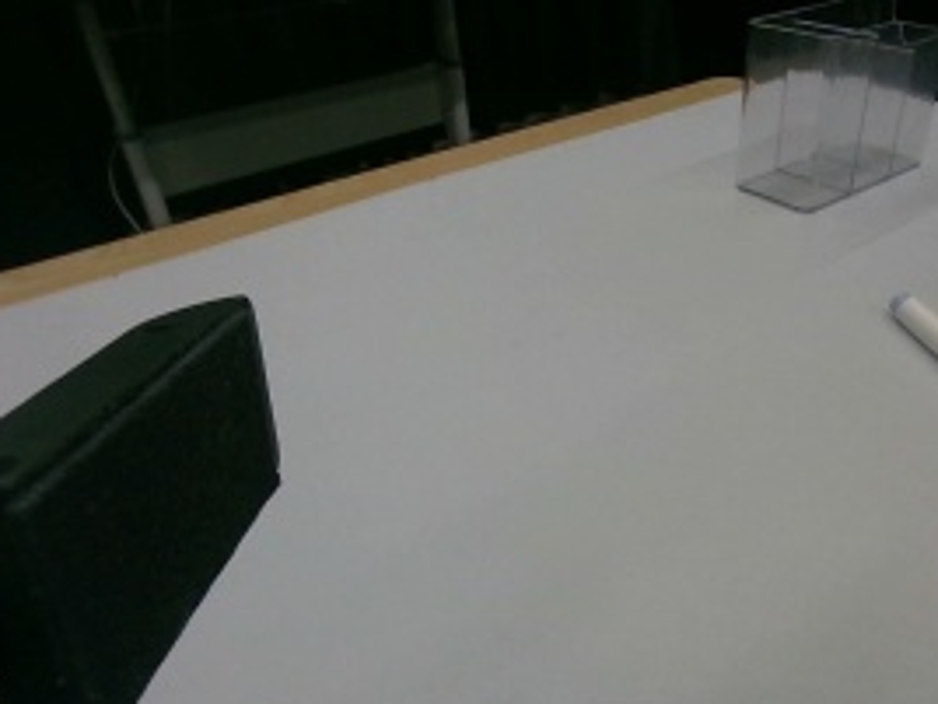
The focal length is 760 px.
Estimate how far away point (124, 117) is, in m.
1.473
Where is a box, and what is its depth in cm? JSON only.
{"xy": [845, 68], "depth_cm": 41.8}
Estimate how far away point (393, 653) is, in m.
0.215
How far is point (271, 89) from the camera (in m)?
1.904
